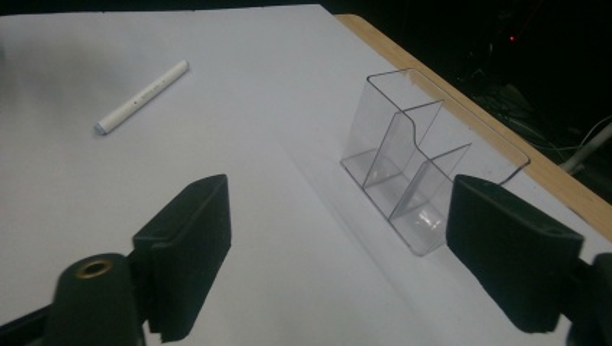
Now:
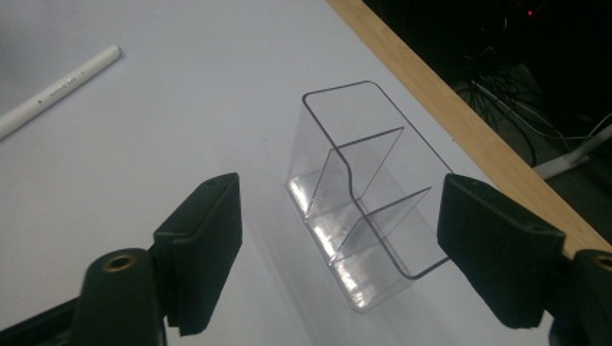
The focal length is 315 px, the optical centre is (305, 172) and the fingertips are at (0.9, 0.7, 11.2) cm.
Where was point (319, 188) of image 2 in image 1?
[377, 160]
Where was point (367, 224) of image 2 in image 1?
[431, 164]
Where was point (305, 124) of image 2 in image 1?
[368, 100]
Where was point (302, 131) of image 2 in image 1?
[365, 107]
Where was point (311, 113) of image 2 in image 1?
[376, 88]
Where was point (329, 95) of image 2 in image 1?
[386, 77]
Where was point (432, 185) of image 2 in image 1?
[472, 141]
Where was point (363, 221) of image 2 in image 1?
[426, 164]
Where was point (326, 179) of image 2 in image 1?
[389, 140]
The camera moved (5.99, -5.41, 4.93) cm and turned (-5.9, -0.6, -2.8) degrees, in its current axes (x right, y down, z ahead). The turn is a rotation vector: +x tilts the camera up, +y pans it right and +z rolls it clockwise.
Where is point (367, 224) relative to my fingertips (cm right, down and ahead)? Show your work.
Match in image 1: (431, 164)
Lens distortion: small
With the camera's turn undone = (431, 164) rotated by (5.9, 0.6, 2.8) degrees = (437, 138)
Parallax in y = 138 − 224 = -86 px
Pixels from centre = 138 − 172 = -34 px
Depth = (focal length × move down − pixels from centre × move ahead) ÷ parallax = (315 × (-5.41) − (-34) × 4.93) ÷ (-86) = (-1704.15 − (-167.62)) ÷ (-86) = -1536.53 ÷ (-86) = 17.9 cm
Right of the camera = (x − centre x) × depth ÷ focal length = (367 − 305) × 17.9 ÷ 315 = 3.5 cm
Down from the camera = (y − centre y) × depth ÷ focal length = (224 − 172) × 17.9 ÷ 315 = 3.0 cm
Offset = (right, down, depth) − fingertips = (3.5, 3.0, 17.9) − (0.9, 0.7, 11.2) = (2.6, 2.3, 6.7) cm
Would closing now pinch that exact spot? no
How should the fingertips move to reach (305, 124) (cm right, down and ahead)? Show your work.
Match in image 1: (368, 100)
Lens distortion: small
With the camera's turn undone = (368, 100) rotated by (5.9, 0.6, 2.8) degrees = (378, 68)
Parallax in x = 378 − 305 = 73 px
Pixels from centre = 378 − 305 = 73 px
Depth = (focal length × move right − pixels from centre × move ahead) ÷ parallax = (315 × 5.99 − 73 × 4.93) ÷ 73 = (1886.85 − 359.89) ÷ 73 = 1526.96 ÷ 73 = 20.9 cm
Right of the camera = (x − centre x) × depth ÷ focal length = (305 − 305) × 20.9 ÷ 315 = 0.0 cm
Down from the camera = (y − centre y) × depth ÷ focal length = (124 − 172) × 20.9 ÷ 315 = -3.2 cm
Offset = (right, down, depth) − fingertips = (0.0, -3.2, 20.9) − (0.9, 0.7, 11.2) = (-0.9, -3.9, 9.7) cm
Would closing now pinch that exact spot? no
